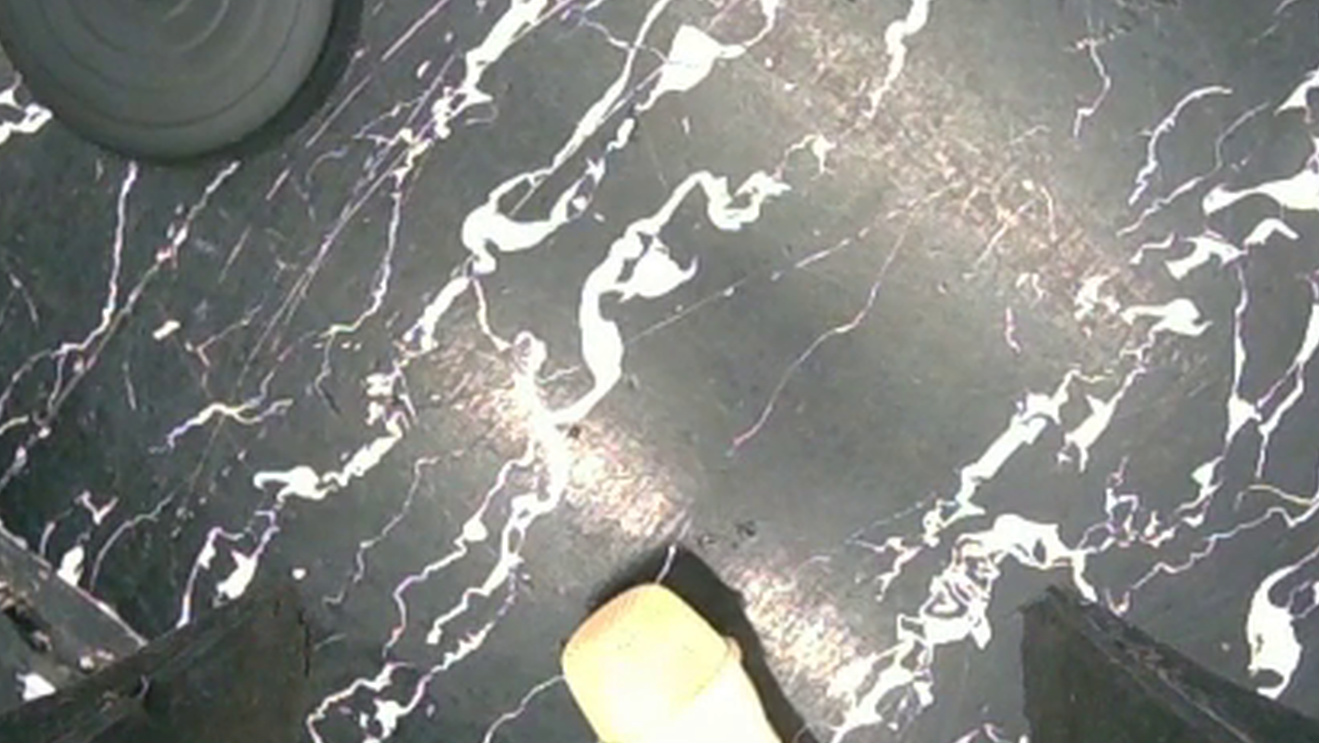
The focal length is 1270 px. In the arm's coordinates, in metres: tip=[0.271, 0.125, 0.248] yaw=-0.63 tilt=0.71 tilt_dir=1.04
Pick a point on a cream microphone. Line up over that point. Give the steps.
Cream microphone: at (657, 680)
Going straight down, the gripper lands at: (734, 389)
Offset right in the image ≈ -0.019 m
Offset up in the image ≈ -0.077 m
Image right, in the arm's axes = (cos(yaw), sin(yaw)) = (cos(-0.63), sin(-0.63)) = (0.808, -0.589)
Image up, in the arm's axes = (-sin(yaw), cos(yaw)) = (0.589, 0.808)
Move = offset right · image right + offset up · image up = -0.019 · (0.808, -0.589) + (-0.077) · (0.589, 0.808) = (-0.061, -0.051) m
Target = tip + move = (0.271, 0.125) + (-0.061, -0.051) = (0.210, 0.074) m
Length of the move = √((-0.061)² + (-0.051)²) = 0.080 m
Lined up before moving (within 0.02 m)? 0.080 ≥ 0.02, so no
